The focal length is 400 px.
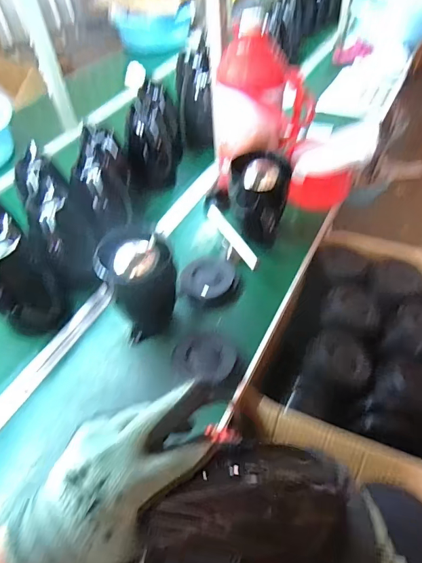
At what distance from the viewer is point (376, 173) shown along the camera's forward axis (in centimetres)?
209.3

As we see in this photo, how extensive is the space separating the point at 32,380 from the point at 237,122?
70.0 centimetres

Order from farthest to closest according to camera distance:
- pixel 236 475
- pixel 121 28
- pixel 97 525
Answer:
1. pixel 121 28
2. pixel 236 475
3. pixel 97 525

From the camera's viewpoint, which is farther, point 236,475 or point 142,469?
point 236,475

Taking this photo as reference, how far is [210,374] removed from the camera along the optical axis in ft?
2.240

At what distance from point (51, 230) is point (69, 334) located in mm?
209

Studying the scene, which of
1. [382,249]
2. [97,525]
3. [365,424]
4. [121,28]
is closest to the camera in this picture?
[97,525]

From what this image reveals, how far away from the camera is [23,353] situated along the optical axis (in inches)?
29.79

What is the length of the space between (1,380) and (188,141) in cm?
86.0

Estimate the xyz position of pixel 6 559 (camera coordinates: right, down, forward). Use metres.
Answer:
(-0.131, 0.178, 0.256)

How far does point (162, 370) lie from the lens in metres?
0.704

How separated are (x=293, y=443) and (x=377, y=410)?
17.6 cm

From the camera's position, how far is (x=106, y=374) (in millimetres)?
739

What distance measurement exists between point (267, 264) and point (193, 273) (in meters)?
0.172

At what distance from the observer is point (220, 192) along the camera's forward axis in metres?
1.041

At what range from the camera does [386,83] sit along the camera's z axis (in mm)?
1429

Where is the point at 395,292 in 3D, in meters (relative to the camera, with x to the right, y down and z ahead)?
(0.413, 0.023, 0.890)

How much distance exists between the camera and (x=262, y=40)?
2.701 feet

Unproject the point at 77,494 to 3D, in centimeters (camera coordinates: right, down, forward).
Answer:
(-8.3, 13.3, 24.9)

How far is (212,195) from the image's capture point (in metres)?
1.043

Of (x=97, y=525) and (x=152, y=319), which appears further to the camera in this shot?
(x=152, y=319)

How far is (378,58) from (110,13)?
1.172 metres

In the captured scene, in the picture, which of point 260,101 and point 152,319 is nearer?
point 152,319
